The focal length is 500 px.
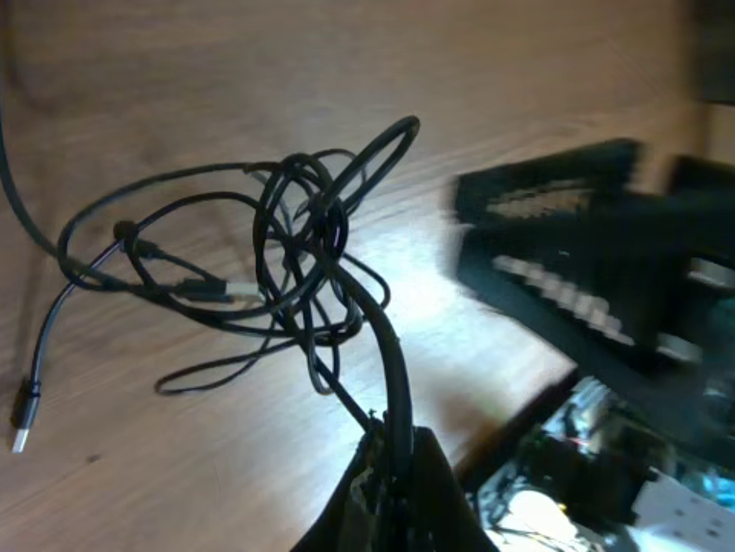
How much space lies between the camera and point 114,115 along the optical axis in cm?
26.2

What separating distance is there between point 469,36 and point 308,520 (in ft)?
1.366

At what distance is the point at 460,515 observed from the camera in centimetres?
6.2

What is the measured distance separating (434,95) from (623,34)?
304 mm

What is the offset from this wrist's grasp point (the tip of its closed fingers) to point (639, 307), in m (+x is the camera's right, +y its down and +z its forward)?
(0.064, -0.026, 0.029)

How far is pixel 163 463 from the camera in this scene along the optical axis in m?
0.325

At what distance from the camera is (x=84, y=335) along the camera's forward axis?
11.02 inches

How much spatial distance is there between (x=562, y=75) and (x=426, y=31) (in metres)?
0.189

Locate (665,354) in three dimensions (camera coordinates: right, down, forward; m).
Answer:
(0.079, 0.021, 0.125)

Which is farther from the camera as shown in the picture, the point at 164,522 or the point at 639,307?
the point at 164,522

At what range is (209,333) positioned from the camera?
0.322m

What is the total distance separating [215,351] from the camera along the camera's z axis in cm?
32.8

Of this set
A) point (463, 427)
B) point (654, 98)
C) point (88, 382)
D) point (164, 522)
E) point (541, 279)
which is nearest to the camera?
point (541, 279)

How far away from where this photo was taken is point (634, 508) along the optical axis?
0.443m

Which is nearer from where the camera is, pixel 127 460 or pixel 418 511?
pixel 418 511

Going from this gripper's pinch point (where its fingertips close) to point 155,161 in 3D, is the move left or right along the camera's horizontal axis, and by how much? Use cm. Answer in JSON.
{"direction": "left", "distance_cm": 12.1}

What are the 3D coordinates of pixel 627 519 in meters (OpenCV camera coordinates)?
(0.242, 0.227, 0.441)

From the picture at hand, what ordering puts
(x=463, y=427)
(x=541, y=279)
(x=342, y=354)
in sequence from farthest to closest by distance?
1. (x=463, y=427)
2. (x=342, y=354)
3. (x=541, y=279)

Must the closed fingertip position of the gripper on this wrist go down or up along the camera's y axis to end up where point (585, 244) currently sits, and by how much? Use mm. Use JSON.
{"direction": "up", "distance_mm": 42}

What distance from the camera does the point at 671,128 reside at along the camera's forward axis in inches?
25.98

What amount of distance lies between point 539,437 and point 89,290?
0.494 meters

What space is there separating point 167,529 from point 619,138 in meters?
0.599

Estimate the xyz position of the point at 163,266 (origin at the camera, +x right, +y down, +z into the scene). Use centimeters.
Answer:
(-11.6, -0.6, 29.5)

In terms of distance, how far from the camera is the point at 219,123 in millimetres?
295

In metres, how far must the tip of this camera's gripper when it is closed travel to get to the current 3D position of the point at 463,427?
0.453

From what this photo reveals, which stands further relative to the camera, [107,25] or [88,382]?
[88,382]

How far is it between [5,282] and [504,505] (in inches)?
20.44
